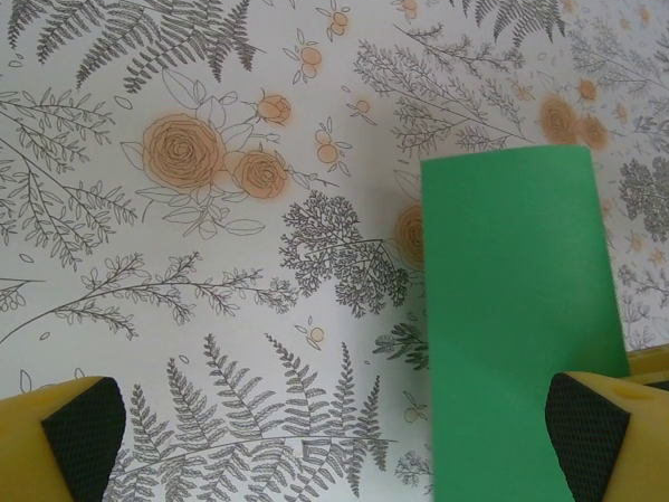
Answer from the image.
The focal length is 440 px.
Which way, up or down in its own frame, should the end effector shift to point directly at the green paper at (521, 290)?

down

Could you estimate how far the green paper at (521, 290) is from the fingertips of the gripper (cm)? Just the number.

12.5

